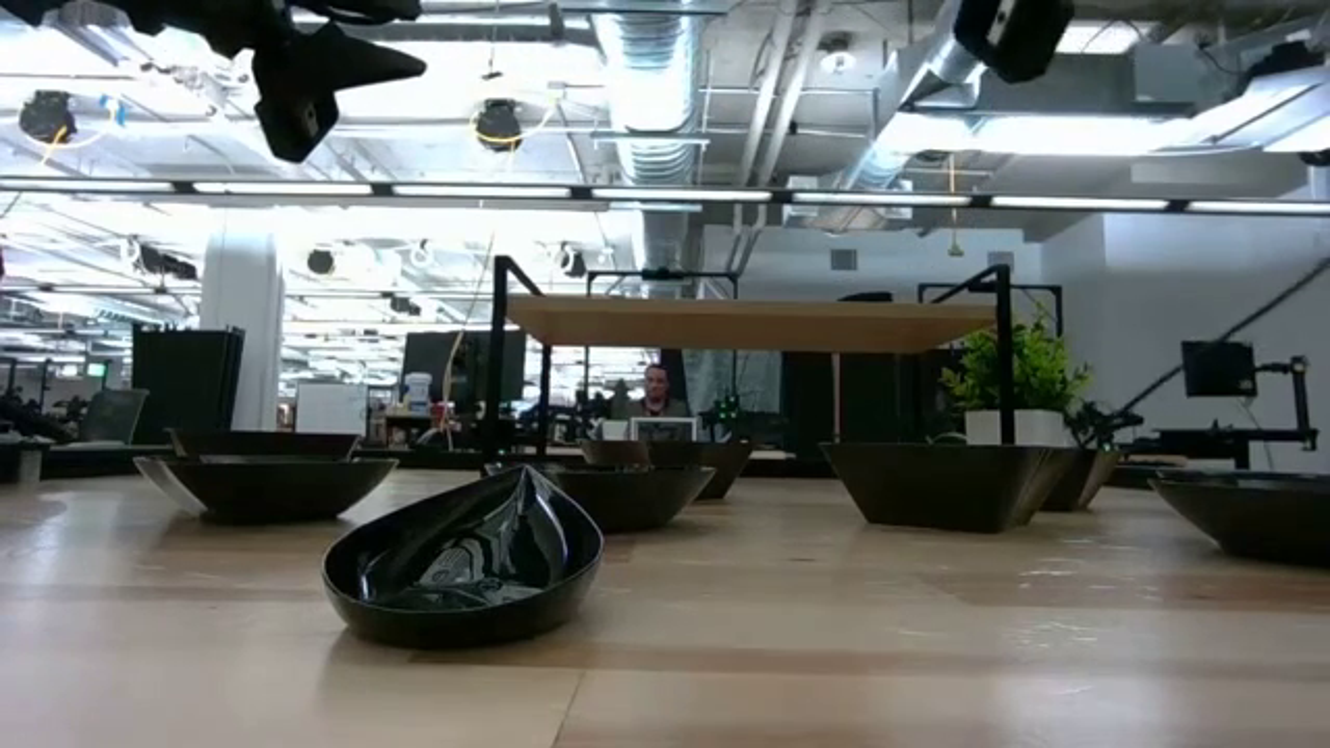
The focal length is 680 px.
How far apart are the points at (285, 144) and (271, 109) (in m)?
0.021
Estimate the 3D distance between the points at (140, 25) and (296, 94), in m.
0.080
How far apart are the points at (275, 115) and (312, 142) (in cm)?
3.7
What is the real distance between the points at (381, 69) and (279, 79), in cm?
5.4
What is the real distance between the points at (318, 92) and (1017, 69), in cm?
37.4
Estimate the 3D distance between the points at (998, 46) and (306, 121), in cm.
40.5
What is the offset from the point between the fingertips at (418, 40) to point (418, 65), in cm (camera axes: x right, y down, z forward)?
-0.4, 0.8, 1.1
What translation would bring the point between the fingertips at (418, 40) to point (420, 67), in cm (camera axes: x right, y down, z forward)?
-0.3, 1.0, 1.1
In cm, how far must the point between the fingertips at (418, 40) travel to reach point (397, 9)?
2.2
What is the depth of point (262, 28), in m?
0.374
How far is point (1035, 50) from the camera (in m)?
0.344
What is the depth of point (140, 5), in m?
0.345
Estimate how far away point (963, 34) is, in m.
0.383
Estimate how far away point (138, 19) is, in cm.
35.2
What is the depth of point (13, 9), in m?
0.350
